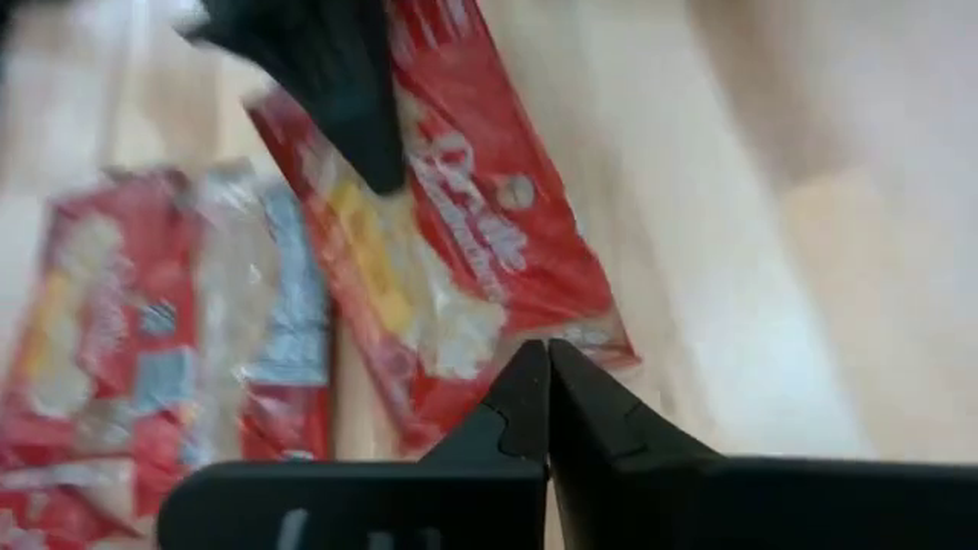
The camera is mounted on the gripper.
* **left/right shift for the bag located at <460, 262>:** 0.9 in left
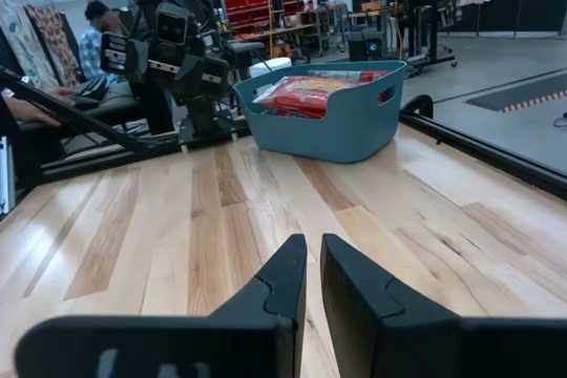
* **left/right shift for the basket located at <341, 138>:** 3.1 in right
